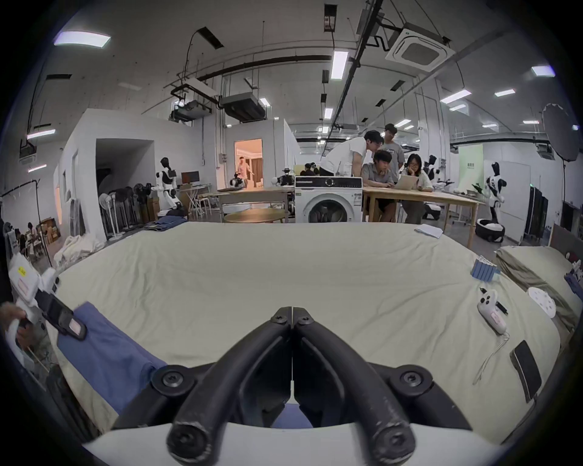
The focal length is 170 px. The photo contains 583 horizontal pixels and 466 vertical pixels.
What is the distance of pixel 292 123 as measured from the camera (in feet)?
25.096

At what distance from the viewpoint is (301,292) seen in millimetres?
398

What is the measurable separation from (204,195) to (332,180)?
121.8 centimetres

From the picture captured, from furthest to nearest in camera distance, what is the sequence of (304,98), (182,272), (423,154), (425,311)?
(304,98), (423,154), (182,272), (425,311)

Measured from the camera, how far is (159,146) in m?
3.587

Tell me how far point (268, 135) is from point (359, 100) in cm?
552.5

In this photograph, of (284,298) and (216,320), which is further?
(284,298)

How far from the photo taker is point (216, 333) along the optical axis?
0.888 feet

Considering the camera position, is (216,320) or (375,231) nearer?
(216,320)

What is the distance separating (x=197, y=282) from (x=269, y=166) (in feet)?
20.197

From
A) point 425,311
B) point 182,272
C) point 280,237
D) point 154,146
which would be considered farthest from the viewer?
point 154,146

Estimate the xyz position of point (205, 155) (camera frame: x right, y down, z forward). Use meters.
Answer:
(-3.109, -2.807, 5.315)

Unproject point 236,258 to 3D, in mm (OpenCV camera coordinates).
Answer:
(-189, 87, 575)

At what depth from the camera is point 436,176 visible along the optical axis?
2.863 metres

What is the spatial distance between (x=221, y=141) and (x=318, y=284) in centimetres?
676.8

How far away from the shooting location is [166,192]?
3.065 m

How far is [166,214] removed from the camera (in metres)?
3.047

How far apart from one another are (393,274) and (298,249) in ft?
1.130

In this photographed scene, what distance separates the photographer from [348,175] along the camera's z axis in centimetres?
141.4

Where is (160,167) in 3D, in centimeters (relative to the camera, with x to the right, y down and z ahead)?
(-374.8, -189.3, 377.5)

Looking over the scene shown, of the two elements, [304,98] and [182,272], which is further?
[304,98]

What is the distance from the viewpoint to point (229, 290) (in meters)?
0.401

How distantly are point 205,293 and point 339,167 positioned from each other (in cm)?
170.8
